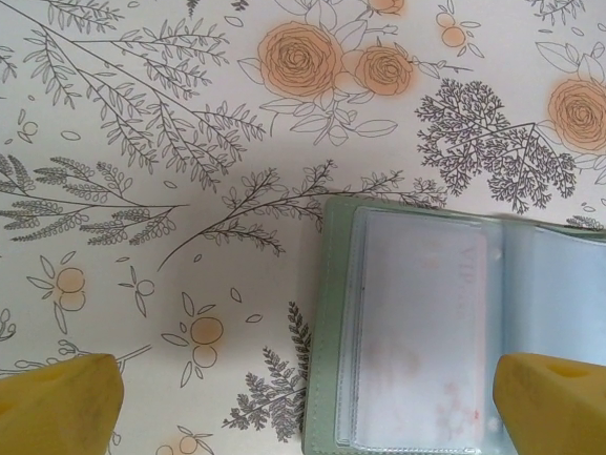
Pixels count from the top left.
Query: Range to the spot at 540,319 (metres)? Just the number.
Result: 0.176
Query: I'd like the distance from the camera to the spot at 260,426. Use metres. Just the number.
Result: 0.164
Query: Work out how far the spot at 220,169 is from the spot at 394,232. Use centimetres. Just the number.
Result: 8.0
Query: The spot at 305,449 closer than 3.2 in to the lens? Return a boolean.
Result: false
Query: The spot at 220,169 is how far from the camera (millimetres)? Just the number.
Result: 180
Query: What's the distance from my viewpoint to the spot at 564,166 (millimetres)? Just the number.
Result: 197
